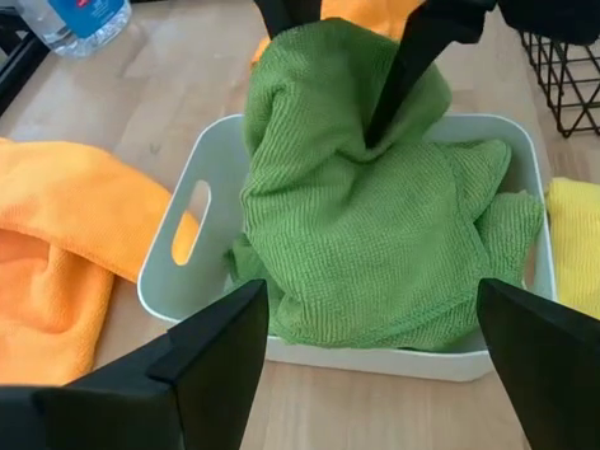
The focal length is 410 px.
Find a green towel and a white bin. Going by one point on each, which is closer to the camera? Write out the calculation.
Green towel: at (361, 229), depth: about 19.2 cm
White bin: at (172, 275), depth: about 23.7 cm
Comparison: 19.2 < 23.7
Closer to the camera: green towel
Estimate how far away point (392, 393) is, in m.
0.241
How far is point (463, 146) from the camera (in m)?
0.230
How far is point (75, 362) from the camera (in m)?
0.266
